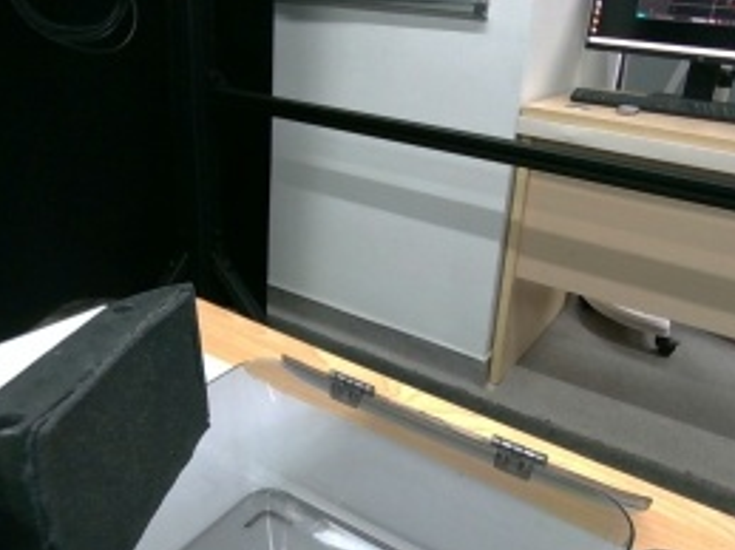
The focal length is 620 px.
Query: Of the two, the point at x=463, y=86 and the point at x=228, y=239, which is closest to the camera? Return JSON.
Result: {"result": "point at x=463, y=86"}
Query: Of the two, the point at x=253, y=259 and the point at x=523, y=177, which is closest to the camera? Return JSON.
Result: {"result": "point at x=523, y=177"}
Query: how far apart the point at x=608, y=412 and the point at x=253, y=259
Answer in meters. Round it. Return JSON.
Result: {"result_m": 1.0}
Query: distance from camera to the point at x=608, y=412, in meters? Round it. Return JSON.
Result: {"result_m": 1.5}
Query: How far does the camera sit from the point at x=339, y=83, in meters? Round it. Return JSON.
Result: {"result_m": 1.6}
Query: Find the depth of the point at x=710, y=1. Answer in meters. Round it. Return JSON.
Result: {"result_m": 1.4}
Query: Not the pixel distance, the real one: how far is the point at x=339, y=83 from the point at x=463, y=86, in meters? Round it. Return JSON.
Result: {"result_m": 0.3}
